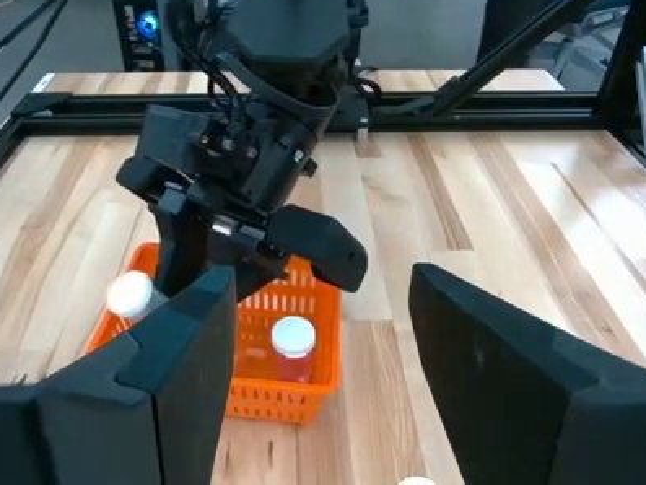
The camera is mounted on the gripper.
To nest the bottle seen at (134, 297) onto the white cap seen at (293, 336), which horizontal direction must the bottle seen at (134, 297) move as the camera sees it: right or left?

Right.

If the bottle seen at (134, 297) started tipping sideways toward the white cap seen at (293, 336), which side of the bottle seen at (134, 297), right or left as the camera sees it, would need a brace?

Right.

